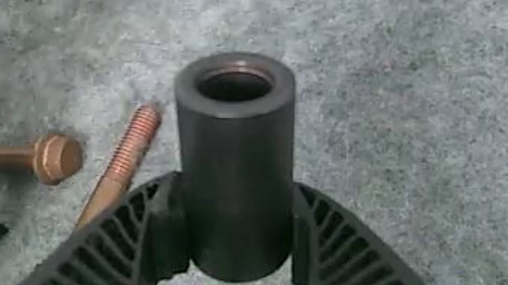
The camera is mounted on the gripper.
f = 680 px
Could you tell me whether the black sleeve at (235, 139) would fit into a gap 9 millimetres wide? Nope.
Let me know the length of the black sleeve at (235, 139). 43 millimetres.
